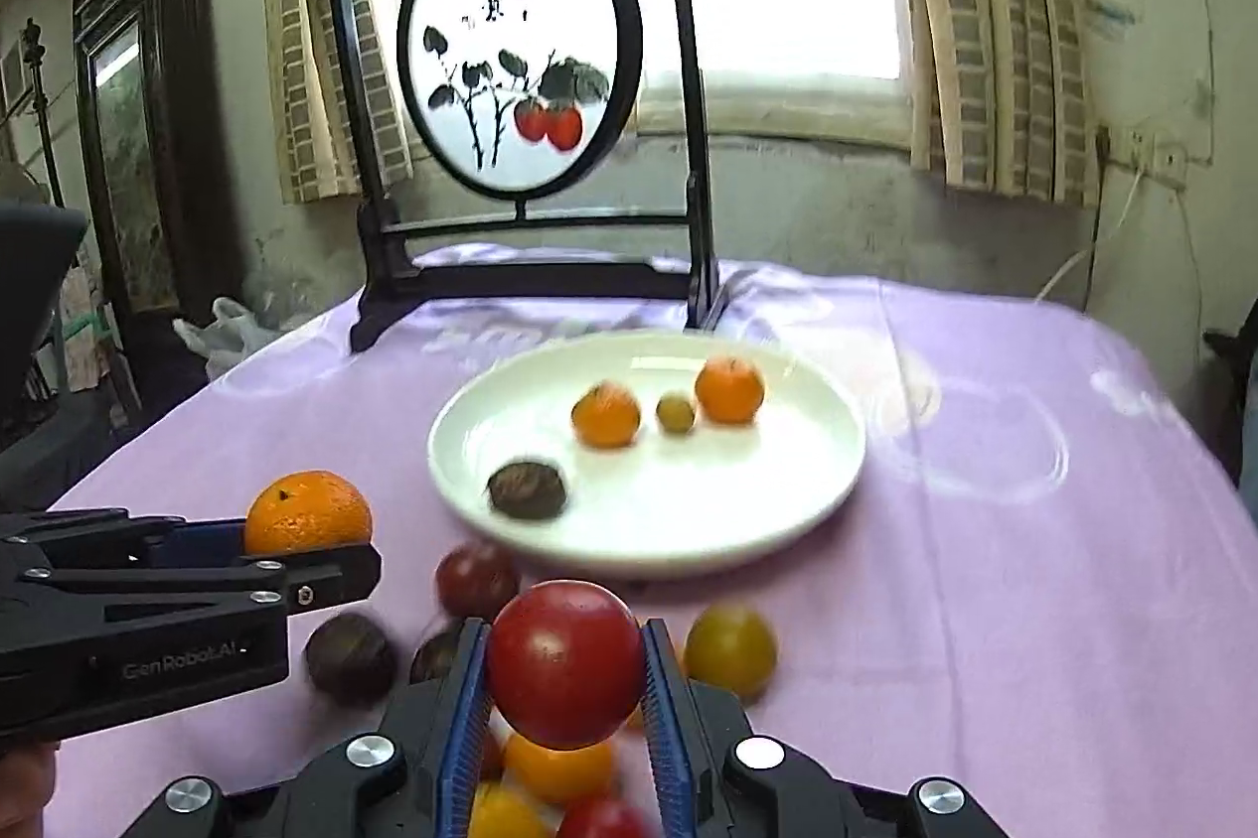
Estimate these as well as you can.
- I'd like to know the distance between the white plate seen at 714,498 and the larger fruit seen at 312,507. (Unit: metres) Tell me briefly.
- About 0.217 m, straight-line.
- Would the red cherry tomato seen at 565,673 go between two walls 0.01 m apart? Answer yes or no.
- no
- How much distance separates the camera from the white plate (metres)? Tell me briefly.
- 0.327 m.
